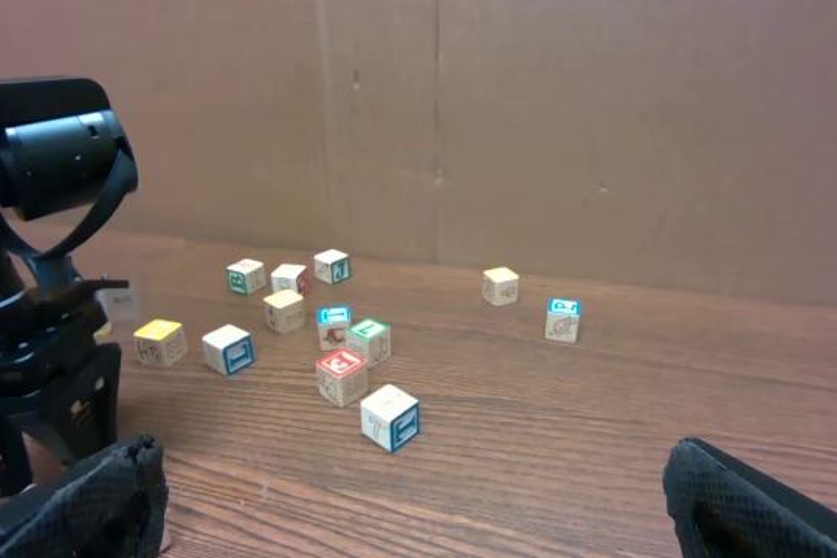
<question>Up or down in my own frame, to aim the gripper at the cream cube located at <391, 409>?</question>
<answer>In the end effector's frame, the vertical direction toward the cream cube located at <391, 409> is down.</answer>
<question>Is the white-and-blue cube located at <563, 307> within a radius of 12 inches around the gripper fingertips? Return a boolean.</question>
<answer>false</answer>
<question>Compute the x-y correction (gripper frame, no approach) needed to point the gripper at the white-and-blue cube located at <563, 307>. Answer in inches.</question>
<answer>Move 5.1 inches right and 6.2 inches down.</answer>
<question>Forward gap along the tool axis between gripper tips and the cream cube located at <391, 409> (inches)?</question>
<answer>I'd say 8.2 inches.</answer>
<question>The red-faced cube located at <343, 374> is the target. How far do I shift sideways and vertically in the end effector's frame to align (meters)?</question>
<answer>The gripper should go 0.066 meters left and 0.160 meters down.</answer>
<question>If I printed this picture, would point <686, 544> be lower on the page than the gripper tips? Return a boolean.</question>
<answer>True.</answer>
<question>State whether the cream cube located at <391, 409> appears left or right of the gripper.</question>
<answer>Left for the cream cube located at <391, 409>.</answer>
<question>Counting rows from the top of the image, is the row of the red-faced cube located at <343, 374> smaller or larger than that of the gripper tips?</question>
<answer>The row number is smaller for the red-faced cube located at <343, 374>.</answer>
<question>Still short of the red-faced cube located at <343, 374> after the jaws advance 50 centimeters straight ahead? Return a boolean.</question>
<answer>false</answer>
